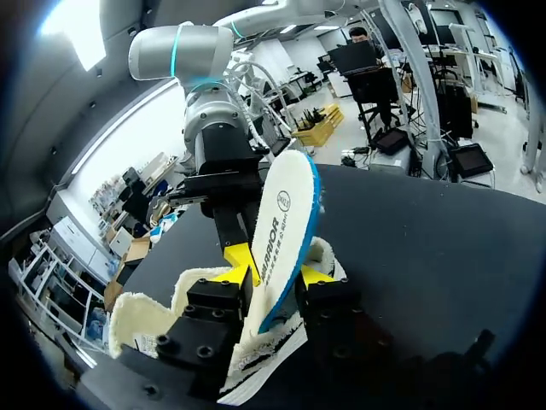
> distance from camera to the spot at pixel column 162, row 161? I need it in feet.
12.0 ft
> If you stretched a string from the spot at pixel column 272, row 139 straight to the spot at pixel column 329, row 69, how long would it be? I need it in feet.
17.3 ft
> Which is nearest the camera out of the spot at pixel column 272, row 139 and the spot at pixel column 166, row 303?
the spot at pixel column 166, row 303
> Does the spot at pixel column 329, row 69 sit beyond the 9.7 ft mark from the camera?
yes
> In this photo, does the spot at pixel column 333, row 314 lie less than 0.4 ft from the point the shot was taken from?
yes
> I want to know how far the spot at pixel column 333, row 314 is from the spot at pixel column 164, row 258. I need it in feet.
1.6 ft
